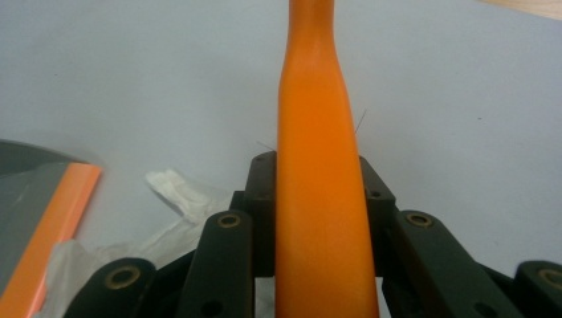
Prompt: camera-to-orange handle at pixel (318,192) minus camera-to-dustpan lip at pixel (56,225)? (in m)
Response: -0.077

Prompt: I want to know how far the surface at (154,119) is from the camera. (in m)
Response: 0.186

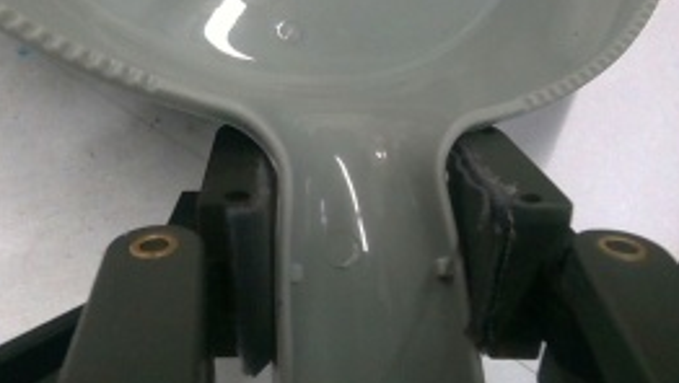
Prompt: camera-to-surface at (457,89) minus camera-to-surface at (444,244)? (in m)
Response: 0.025

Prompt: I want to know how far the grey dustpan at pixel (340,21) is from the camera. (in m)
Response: 0.126

